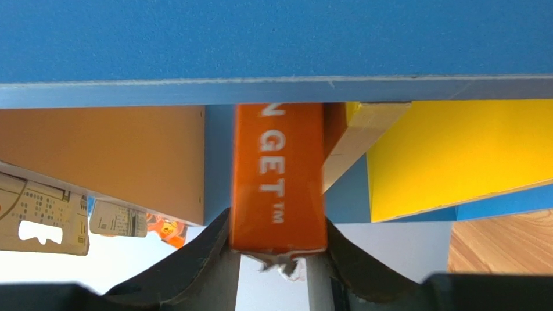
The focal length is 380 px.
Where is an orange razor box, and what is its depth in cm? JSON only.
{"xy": [278, 221], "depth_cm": 10.3}
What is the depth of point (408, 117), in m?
0.409
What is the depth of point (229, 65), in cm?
7.5
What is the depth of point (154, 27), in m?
0.076
